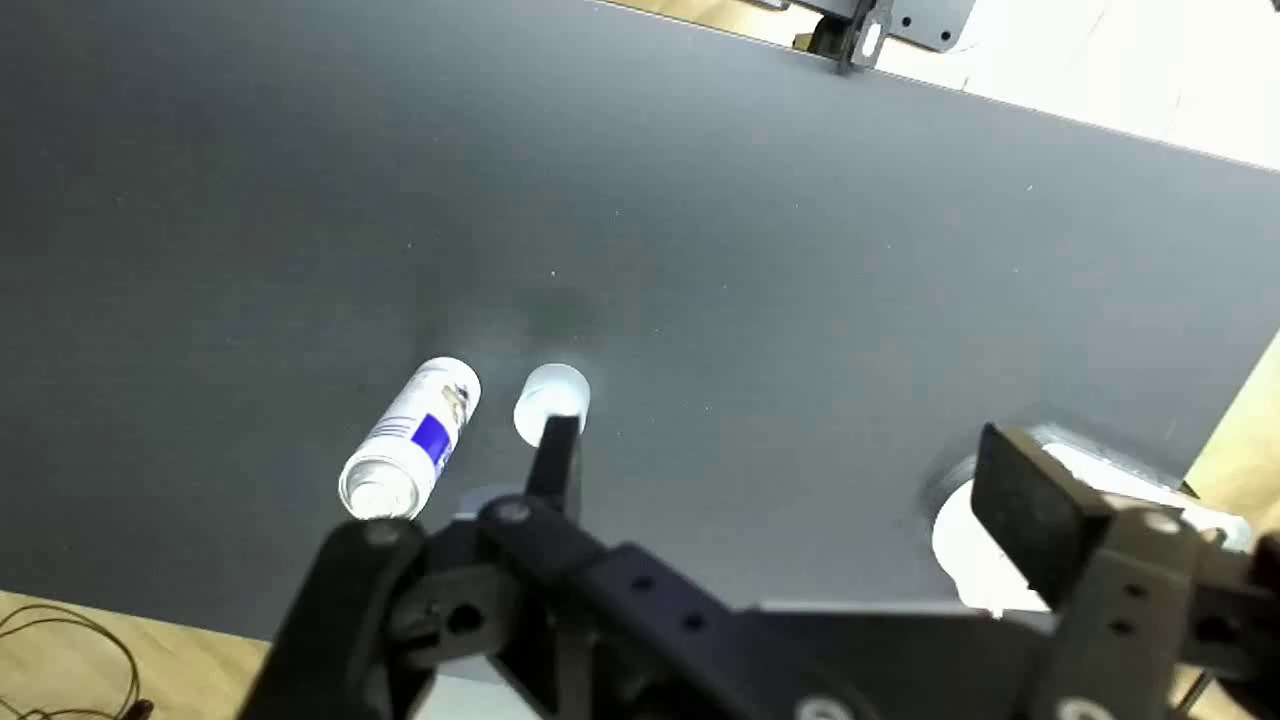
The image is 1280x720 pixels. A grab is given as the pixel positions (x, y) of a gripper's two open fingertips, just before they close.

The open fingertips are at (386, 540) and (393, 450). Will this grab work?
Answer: No

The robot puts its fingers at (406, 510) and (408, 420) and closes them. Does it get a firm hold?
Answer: Yes

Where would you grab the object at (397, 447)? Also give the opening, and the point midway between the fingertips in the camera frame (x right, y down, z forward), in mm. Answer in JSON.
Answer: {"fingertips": [[337, 455], [446, 483]], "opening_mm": 78, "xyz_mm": [-178, 75, 520]}

